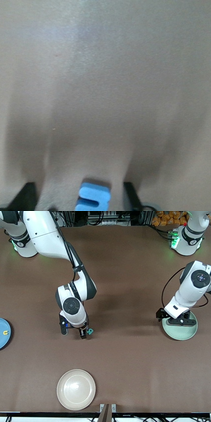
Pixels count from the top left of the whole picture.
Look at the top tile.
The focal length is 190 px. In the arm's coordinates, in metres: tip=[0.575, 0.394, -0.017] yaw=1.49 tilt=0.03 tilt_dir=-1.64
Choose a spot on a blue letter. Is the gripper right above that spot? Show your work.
Blue letter: pixel (91, 207)
Where the gripper would land: (79, 188)
Offset right in the picture ≈ 0.012 m
Offset up in the picture ≈ -0.006 m
Picture right, in the arm's axes = (cos(yaw), sin(yaw)) = (cos(1.49), sin(1.49)) = (0.081, 0.997)
Picture up, in the arm's axes = (-sin(yaw), cos(yaw)) = (-0.997, 0.081)
Move = offset right × picture right + offset up × picture up = 0.012 × (0.081, 0.997) + (-0.006) × (-0.997, 0.081) = (0.007, 0.011) m
Goal = tip + move = (0.575, 0.394) + (0.007, 0.011) = (0.582, 0.405) m
Length of the move = √(0.007² + 0.011²) = 0.013 m
Lined up (within 0.02 m)? 0.013 < 0.02, so yes
